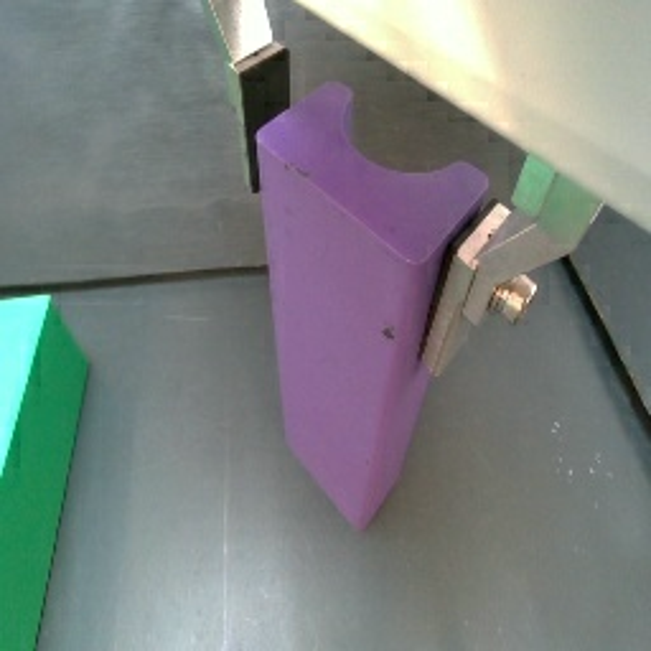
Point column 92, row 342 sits 26.7 cm from the camera.
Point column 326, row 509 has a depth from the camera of 21.5 cm.
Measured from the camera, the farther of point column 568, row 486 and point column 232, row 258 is point column 232, row 258.
